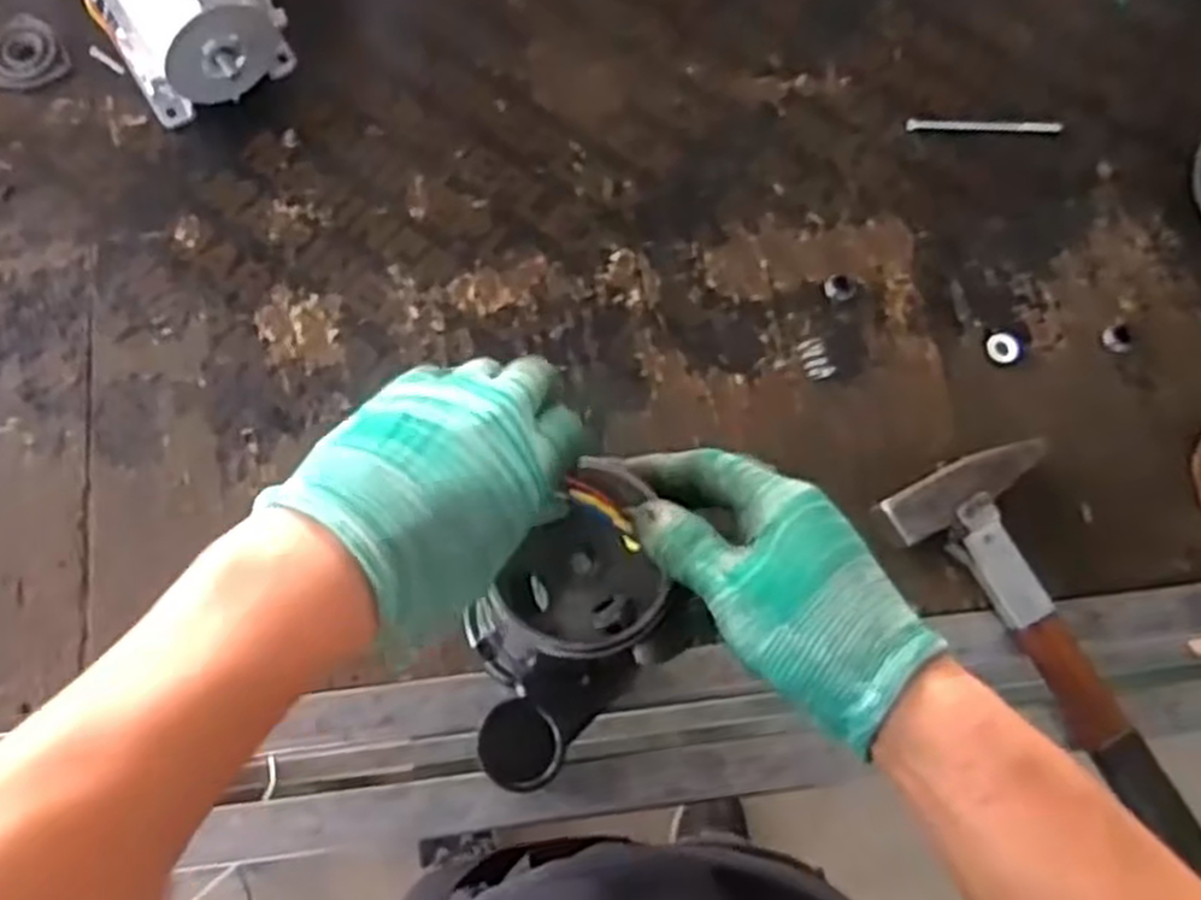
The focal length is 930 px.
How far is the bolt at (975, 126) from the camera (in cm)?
77.8
